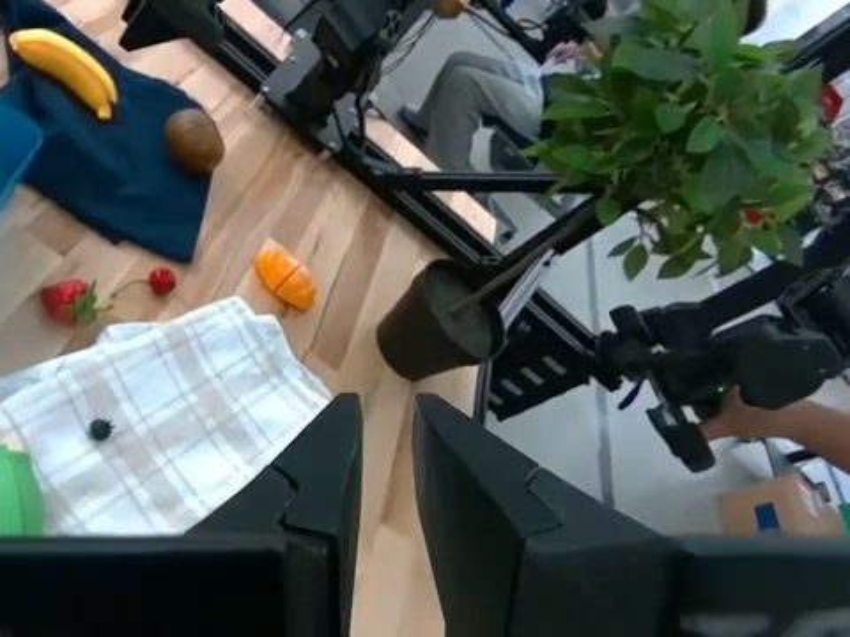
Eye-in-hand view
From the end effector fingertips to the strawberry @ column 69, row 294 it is 377 millimeters.
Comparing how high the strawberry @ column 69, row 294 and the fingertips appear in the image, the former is higher.
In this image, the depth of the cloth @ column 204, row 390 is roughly 459 millimeters.
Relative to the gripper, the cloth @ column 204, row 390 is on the left.
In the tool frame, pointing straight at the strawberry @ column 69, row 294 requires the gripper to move down.
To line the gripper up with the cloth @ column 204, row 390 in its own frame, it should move 123 millimeters left and 151 millimeters down.
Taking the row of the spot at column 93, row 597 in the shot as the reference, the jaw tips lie above it.
